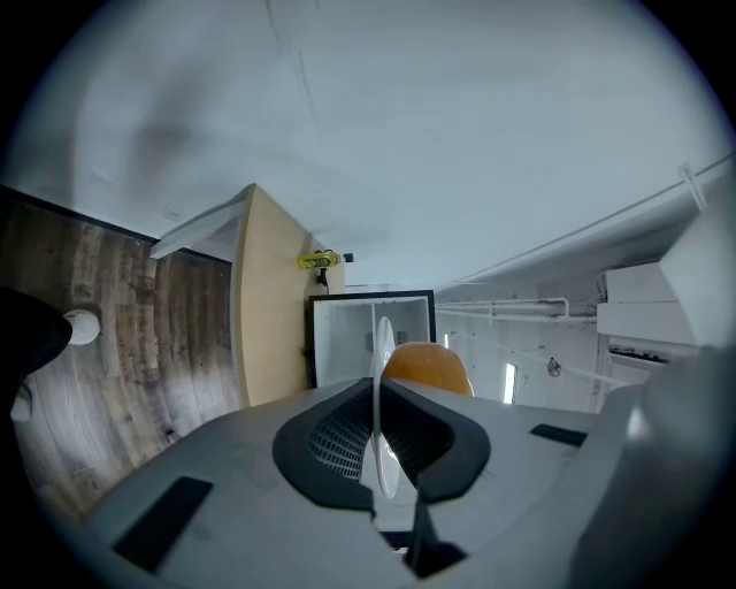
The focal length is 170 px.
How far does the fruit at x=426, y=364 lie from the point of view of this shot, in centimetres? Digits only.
10.8
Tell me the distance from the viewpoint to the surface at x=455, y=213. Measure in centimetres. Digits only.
56.9
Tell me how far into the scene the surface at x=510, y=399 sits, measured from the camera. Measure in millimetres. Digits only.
1731
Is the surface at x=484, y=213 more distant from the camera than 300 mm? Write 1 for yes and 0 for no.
1
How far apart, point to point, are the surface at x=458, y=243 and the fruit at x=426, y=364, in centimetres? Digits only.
94.3
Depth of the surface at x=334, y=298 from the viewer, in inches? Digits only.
23.9
